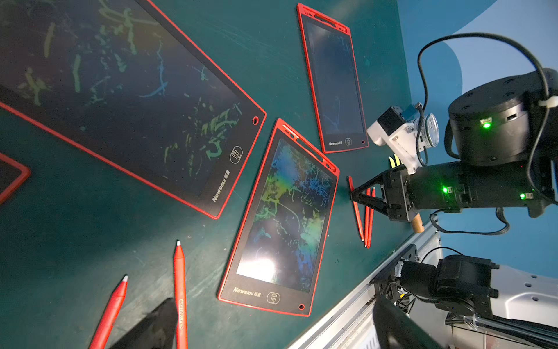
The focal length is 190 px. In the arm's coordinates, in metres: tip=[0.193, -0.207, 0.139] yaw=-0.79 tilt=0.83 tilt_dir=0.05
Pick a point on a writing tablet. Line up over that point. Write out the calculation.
Writing tablet: at (326, 37)
Where the gripper would land: (201, 254)
Error right in the image ≈ 0.194 m
Error up in the image ≈ 0.321 m
Image right, in the arm's axes = (cos(yaw), sin(yaw)) = (cos(-0.79), sin(-0.79)) = (0.704, -0.710)
Image up, in the arm's axes = (-sin(yaw), cos(yaw)) = (0.710, 0.704)
Move = error right × image right + error up × image up = 0.194 × (0.704, -0.710) + 0.321 × (0.710, 0.704) = (0.364, 0.088) m
New position = tip + move = (0.193, -0.207) + (0.364, 0.088) = (0.557, -0.119) m
Length of the move = √(0.364² + 0.088²) = 0.374 m
Lined up to begin with (within 0.02 m)? 0.374 ≥ 0.02, so no
